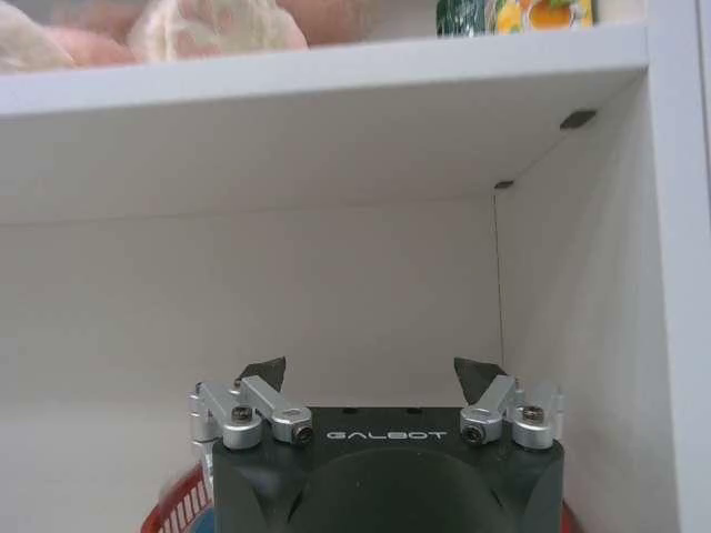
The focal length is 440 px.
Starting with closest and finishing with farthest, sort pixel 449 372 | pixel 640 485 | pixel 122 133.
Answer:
1. pixel 640 485
2. pixel 122 133
3. pixel 449 372

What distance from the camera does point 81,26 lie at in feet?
1.055

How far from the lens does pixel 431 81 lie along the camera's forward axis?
171 mm

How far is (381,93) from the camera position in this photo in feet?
0.587

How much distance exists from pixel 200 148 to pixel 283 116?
0.204 ft

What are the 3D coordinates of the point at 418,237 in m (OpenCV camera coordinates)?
(0.063, -0.031, 0.404)

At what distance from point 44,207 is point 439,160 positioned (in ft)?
1.051

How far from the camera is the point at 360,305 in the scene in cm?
40.6

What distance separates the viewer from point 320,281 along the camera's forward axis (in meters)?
0.410

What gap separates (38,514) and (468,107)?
1.734 ft

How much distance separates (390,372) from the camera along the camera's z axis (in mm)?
402

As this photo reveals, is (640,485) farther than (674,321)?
Yes

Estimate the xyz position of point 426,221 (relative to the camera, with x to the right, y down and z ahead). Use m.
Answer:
(0.070, -0.045, 0.404)

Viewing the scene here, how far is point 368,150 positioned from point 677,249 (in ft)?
0.508

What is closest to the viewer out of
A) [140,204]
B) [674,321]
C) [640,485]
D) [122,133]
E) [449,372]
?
[674,321]

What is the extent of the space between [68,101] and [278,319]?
10.38 inches

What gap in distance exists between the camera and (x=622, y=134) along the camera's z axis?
0.604 ft

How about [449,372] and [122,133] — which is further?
[449,372]

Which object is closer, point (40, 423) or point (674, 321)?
point (674, 321)

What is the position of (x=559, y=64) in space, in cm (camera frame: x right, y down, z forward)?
(8.1, -7.9, 16.6)

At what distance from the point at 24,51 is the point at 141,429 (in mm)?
333

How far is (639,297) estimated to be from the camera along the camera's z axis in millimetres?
177

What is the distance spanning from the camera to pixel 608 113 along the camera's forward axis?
195 mm
